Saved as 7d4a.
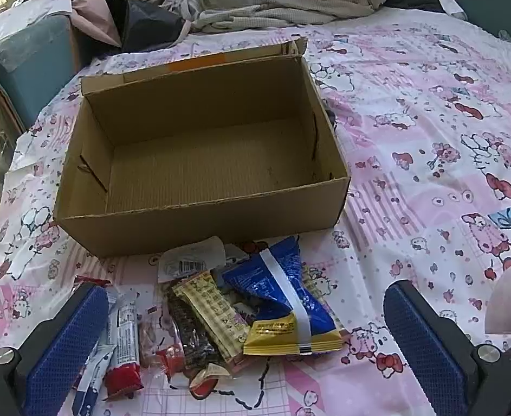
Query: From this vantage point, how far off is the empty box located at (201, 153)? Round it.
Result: The depth is 43 centimeters.
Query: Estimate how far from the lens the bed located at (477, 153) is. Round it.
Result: About 39 centimeters from the camera.
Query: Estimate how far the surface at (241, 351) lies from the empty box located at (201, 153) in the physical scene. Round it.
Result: Close to 27 centimeters.
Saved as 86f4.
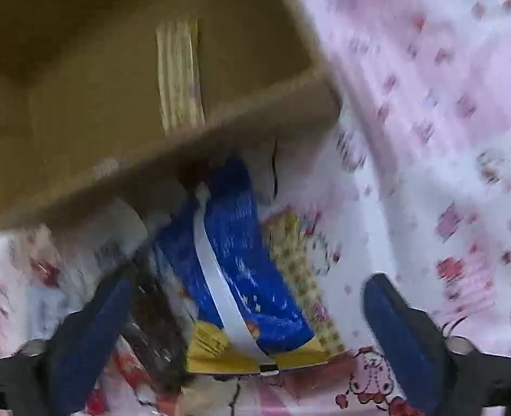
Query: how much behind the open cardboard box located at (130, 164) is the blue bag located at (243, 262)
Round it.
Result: Around 3 centimeters deeper.
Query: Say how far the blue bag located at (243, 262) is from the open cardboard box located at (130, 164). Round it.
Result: It's about 7 centimeters.
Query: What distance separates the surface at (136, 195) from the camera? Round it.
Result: It's about 24 centimeters away.
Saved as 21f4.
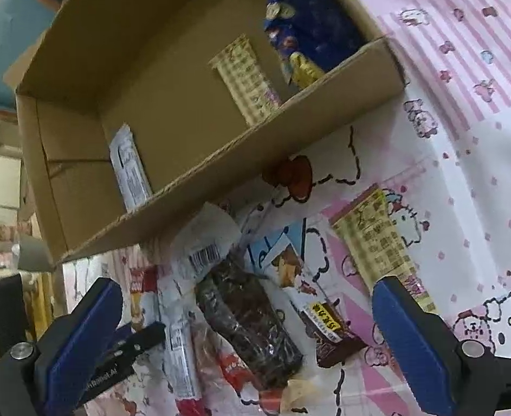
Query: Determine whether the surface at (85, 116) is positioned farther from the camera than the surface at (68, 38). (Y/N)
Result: Y
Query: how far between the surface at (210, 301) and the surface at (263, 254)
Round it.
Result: I get 5 centimeters.
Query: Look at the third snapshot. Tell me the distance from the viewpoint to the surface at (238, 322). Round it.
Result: I'd estimate 21 centimeters.
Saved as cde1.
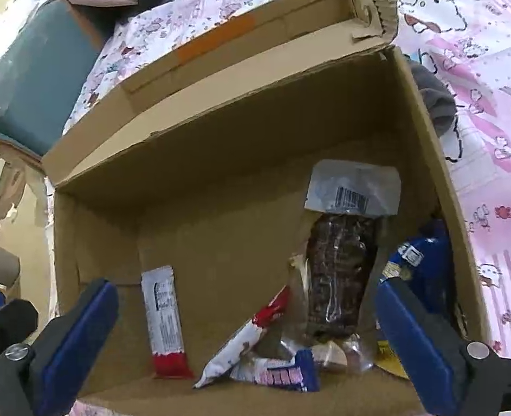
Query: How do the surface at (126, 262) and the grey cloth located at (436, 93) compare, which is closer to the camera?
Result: The grey cloth located at (436, 93).
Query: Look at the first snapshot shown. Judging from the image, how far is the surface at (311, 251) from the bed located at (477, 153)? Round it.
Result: Looks like 28 centimeters.
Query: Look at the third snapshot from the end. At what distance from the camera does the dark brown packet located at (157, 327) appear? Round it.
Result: That's 20 centimeters.
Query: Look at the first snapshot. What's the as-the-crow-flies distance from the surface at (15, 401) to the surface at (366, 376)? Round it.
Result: It comes to 24 centimeters.
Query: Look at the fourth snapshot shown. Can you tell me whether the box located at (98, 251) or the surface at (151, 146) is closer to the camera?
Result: The nearer one is the surface at (151, 146).
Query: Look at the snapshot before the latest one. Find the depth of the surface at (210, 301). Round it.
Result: Somewhere near 22 centimeters.
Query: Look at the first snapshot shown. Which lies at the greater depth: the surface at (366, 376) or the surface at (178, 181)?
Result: The surface at (178, 181) is further away.
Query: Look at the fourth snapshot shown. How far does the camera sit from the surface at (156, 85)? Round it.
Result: Estimated at 37 centimeters.
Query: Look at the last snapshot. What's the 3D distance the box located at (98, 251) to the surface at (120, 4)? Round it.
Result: roughly 75 centimeters
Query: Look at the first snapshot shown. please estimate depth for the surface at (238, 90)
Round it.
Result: Roughly 40 centimeters.
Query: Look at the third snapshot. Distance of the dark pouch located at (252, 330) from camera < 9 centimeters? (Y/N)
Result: N
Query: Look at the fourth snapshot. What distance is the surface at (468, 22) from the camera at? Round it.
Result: The camera is 27 centimeters from the surface at (468, 22).
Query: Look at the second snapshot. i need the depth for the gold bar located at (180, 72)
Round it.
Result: Its depth is about 21 centimeters.
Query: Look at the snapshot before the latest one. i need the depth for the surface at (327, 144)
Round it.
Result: About 21 centimeters.
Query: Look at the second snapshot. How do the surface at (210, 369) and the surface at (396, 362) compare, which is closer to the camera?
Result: The surface at (396, 362) is nearer.
